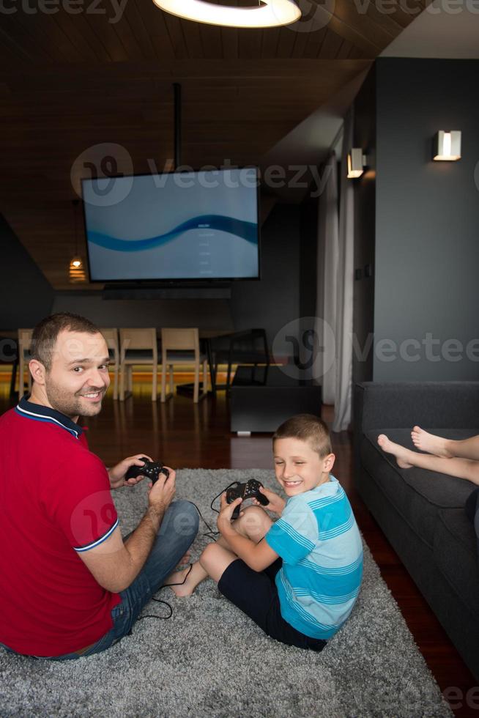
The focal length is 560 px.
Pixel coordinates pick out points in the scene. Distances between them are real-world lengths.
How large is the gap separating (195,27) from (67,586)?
128 inches

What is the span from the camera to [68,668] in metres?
1.51

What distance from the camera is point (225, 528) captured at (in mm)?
1625

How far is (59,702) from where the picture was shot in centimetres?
138

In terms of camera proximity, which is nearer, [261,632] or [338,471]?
[261,632]

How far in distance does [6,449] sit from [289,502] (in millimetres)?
733

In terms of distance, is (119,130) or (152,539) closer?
(152,539)

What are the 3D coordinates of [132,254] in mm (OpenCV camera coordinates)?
(-1007, -979, 5211)

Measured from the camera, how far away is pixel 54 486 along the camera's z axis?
1.21 metres

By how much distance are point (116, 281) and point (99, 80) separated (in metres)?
1.81

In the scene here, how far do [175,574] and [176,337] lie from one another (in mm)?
4705

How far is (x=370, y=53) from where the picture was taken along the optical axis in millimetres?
3592

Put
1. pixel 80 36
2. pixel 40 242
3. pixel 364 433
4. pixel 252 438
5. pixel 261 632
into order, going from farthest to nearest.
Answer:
pixel 40 242
pixel 252 438
pixel 80 36
pixel 364 433
pixel 261 632

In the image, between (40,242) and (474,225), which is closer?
(474,225)

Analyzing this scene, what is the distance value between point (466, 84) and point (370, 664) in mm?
3522

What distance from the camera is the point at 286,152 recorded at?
6086mm

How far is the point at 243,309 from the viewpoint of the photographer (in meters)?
9.45

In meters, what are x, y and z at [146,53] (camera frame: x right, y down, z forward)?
(-0.62, -2.04, 3.70)

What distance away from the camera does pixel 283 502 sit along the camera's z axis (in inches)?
70.9

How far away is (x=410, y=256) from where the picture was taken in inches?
146

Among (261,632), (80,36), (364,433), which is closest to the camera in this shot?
(261,632)

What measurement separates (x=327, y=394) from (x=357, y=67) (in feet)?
11.4

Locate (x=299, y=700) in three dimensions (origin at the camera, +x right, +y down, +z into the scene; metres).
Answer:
(0.15, 0.85, 1.39)
